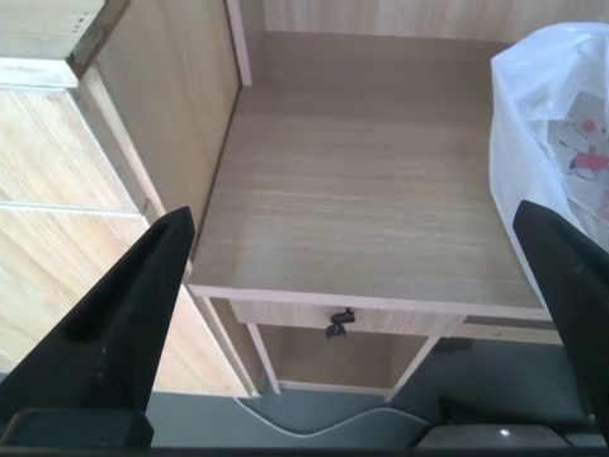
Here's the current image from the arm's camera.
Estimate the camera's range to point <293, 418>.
96.8 cm
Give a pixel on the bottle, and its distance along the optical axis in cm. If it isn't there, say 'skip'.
skip
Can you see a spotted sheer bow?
No
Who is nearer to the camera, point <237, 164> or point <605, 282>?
Point <605, 282>
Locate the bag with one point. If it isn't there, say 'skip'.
<605, 151>
